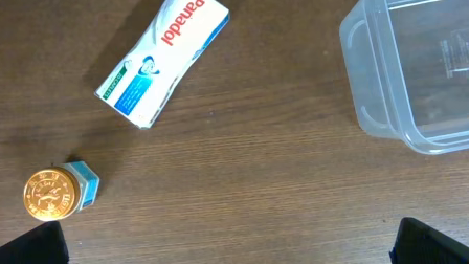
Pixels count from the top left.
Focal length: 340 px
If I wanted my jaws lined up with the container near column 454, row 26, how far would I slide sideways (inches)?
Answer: right by 8 in
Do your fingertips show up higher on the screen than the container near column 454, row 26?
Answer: no
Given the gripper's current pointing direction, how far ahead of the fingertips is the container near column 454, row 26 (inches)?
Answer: approx. 10 in
